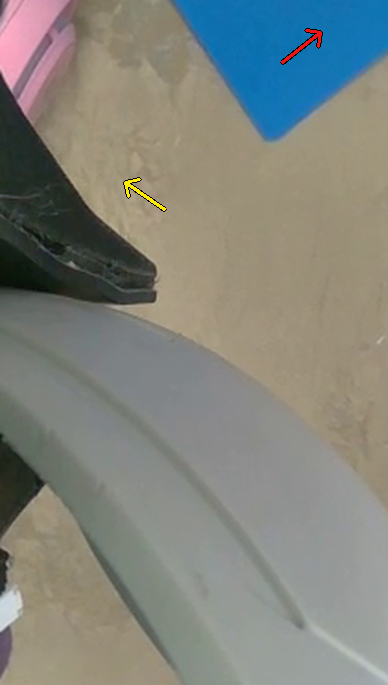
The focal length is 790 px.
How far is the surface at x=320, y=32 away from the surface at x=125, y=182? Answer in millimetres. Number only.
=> 147
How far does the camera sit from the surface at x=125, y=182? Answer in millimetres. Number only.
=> 484
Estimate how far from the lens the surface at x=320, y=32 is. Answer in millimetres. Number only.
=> 474
